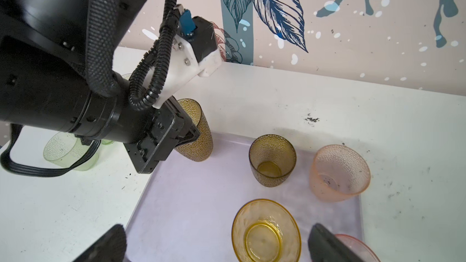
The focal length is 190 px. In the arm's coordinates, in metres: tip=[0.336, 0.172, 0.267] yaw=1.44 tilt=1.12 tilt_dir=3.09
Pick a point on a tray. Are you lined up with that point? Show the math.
Tray: at (181, 254)
Spot straight below the gripper: (238, 258)
Gap right in the picture ≈ -0.103 m
Gap up in the picture ≈ 0.014 m
Picture right, in the arm's axes = (cos(yaw), sin(yaw)) = (cos(1.44), sin(1.44)) = (0.130, 0.991)
Picture up, in the arm's axes = (-sin(yaw), cos(yaw)) = (-0.991, 0.130)
Move = gap right * picture right + gap up * picture up = -0.103 * (0.130, 0.991) + 0.014 * (-0.991, 0.130) = (-0.027, -0.100) m
New position = tip + move = (0.336, 0.172) + (-0.027, -0.100) = (0.309, 0.072) m
Length of the move = sqrt((-0.027)^2 + (-0.100)^2) = 0.104 m
Lined up (within 0.02 m)? 0.104 >= 0.02, so no
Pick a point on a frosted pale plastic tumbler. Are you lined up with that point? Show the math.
Frosted pale plastic tumbler: at (65, 157)
Spot straight below the gripper: (238, 258)
Gap right in the picture ≈ -0.334 m
Gap up in the picture ≈ 0.164 m
Picture right, in the arm's axes = (cos(yaw), sin(yaw)) = (cos(1.44), sin(1.44)) = (0.130, 0.991)
Picture up, in the arm's axes = (-sin(yaw), cos(yaw)) = (-0.991, 0.130)
Move = gap right * picture right + gap up * picture up = -0.334 * (0.130, 0.991) + 0.164 * (-0.991, 0.130) = (-0.206, -0.310) m
New position = tip + move = (0.336, 0.172) + (-0.206, -0.310) = (0.130, -0.138) m
Length of the move = sqrt((-0.206)^2 + (-0.310)^2) = 0.372 m
Lined up (within 0.02 m)? 0.372 >= 0.02, so no
